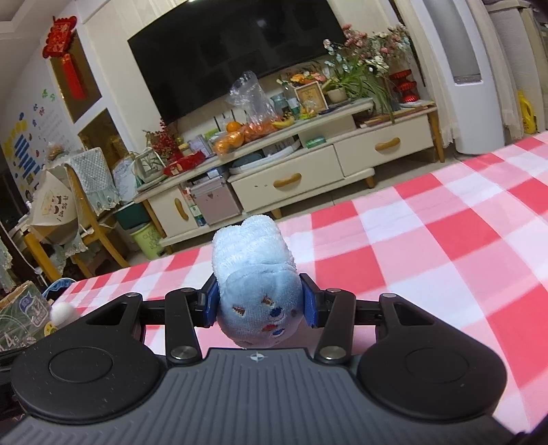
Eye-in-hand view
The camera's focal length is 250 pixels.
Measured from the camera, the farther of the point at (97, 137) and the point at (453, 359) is the point at (97, 137).
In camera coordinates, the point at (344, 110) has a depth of 107 cm.
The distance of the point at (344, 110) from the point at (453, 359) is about 122 cm.
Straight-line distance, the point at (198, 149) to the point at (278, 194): 53 cm.
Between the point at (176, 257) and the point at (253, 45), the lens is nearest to the point at (176, 257).
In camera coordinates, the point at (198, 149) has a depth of 138 cm.
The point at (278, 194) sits 127 cm from the camera.
